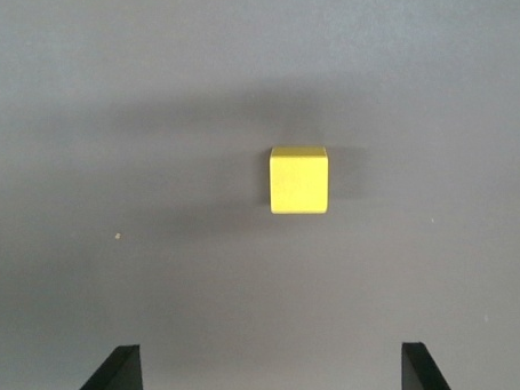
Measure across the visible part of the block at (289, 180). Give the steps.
Actual size ~ 5.1 cm
Edge pixels: (269, 180), (328, 180)
Size in the image = 328 - 269 = 59 px
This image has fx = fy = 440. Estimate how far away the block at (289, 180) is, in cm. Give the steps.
Distance = focal length * actual size / size in the image = 440 * 5.1 / 59 = 38.0 cm
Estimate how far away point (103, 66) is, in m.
0.395
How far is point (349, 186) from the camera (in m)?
0.425
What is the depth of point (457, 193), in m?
0.425
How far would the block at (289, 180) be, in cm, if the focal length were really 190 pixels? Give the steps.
Distance = focal length * actual size / size in the image = 190 * 5.1 / 59 = 16.4 cm
